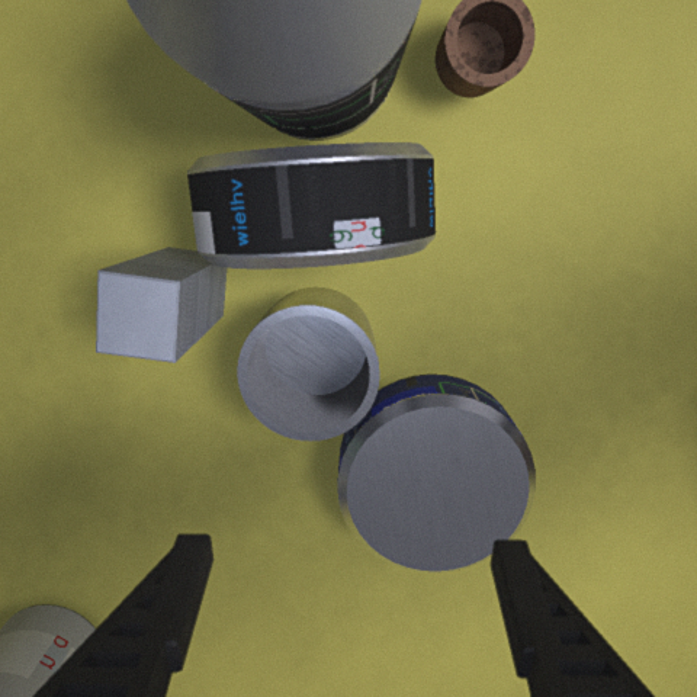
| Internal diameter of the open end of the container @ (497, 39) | 23 mm |
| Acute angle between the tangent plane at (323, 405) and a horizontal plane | 89 deg |
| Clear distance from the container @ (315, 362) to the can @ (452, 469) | 7 mm |
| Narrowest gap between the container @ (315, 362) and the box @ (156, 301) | 17 mm |
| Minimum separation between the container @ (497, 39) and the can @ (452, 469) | 117 mm |
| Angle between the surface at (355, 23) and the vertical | 30 deg |
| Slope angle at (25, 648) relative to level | 90 deg |
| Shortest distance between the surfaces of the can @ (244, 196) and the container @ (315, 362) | 18 mm |
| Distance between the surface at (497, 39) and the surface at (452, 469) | 171 mm |
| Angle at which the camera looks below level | 75 deg |
